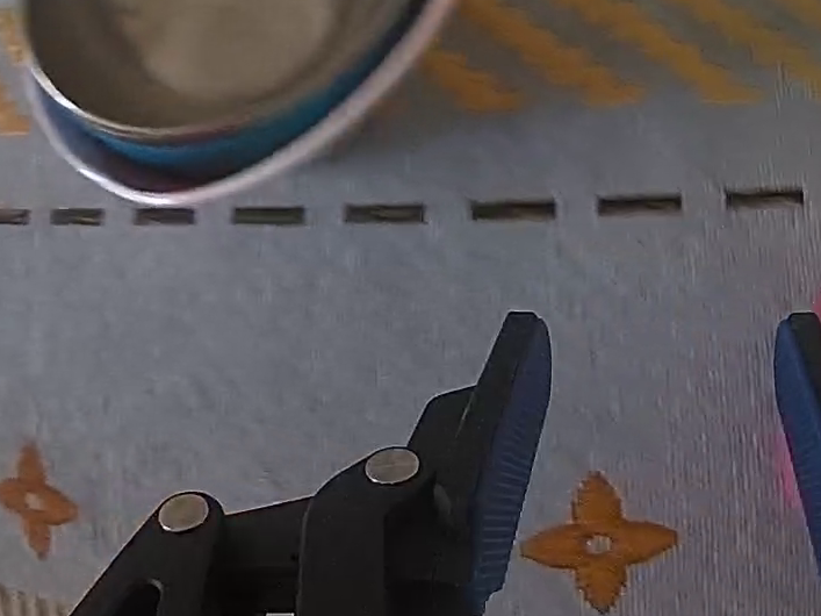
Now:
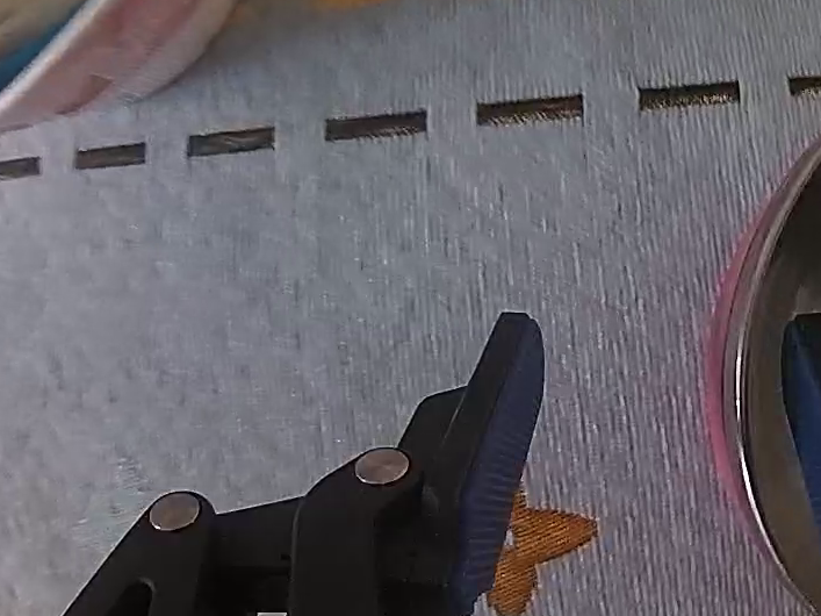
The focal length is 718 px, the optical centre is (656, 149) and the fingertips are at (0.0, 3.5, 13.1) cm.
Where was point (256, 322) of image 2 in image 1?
[404, 363]
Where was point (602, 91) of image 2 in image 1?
[696, 192]
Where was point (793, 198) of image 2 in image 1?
out of view
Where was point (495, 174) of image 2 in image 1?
[611, 255]
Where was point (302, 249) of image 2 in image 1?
[448, 305]
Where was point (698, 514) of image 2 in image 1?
[758, 529]
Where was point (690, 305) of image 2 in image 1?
[759, 364]
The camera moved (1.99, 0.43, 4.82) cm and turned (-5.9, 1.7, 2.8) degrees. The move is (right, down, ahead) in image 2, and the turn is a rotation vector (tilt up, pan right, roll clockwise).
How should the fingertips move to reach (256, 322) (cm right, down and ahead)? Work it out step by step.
Same point in image 1: (404, 363)
Lens distortion: too large to triangulate
Depth by eye ≈ 15.1 cm
Right of the camera ≈ -9.7 cm
Down from the camera ≈ 4.2 cm
Offset = (right, down, depth) - fingertips = (-9.7, 4.2, 15.1) - (0.0, 3.5, 13.1) = (-9.7, 0.7, 2.0) cm
Between the fingers? no
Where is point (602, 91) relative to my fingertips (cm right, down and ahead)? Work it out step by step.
Same point in image 1: (696, 192)
Lens distortion: small
Corrected for the turn = (696, 192) rotated by (5.9, -1.7, -2.8) degrees = (675, 117)
Shift in x = 675 - 602 = 73 px
Pixels from centre = 675 - 656 = 19 px
Depth = (focal length × move right - pixels from centre × move ahead) / shift = (718 × 1.99 - 19 × 4.82) / 73 = (1428.82 - 91.58) / 73 = 1337.24 / 73 = 18.3 cm
Right of the camera = (x - centre x) × depth / focal length = (602 - 656) × 18.3 / 718 = -1.4 cm
Down from the camera = (y - centre y) × depth / focal length = (91 - 149) × 18.3 / 718 = -1.5 cm
Offset = (right, down, depth) - fingertips = (-1.4, -1.5, 18.3) - (0.0, 3.5, 13.1) = (-1.4, -5.0, 5.2) cm
Between the fingers? no
